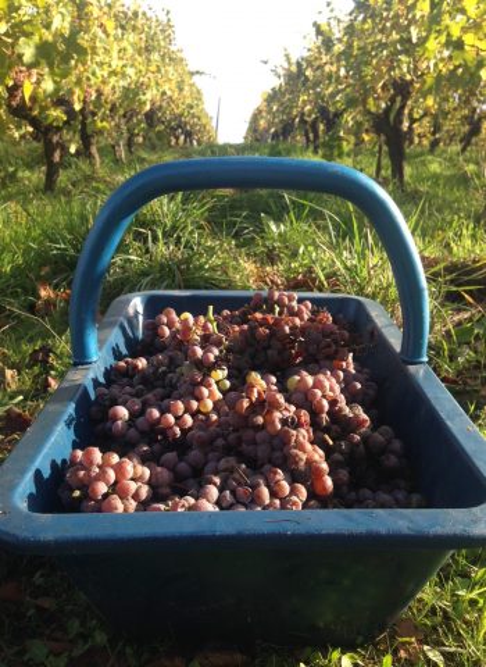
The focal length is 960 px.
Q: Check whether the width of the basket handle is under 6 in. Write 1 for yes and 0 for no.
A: 0
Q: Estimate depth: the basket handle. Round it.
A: ~35 in
